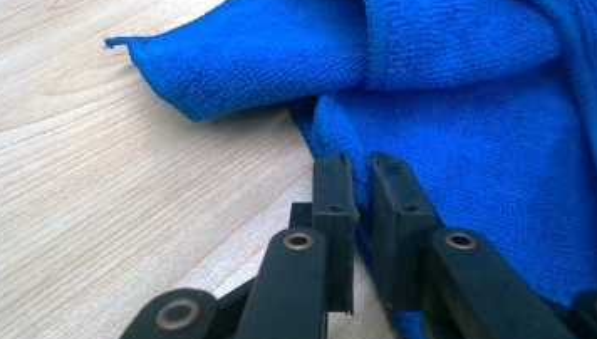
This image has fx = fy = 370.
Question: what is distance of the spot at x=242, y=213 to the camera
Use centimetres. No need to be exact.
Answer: Around 13 centimetres.

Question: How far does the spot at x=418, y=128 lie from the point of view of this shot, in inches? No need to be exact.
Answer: Looks like 5 inches.

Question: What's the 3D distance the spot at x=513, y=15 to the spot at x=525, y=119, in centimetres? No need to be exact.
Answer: Straight line: 3 centimetres.

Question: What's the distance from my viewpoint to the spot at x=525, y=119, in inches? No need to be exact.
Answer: 5 inches.

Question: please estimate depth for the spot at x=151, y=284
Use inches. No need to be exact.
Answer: About 5 inches from the camera.

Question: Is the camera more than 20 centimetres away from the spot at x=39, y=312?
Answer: no

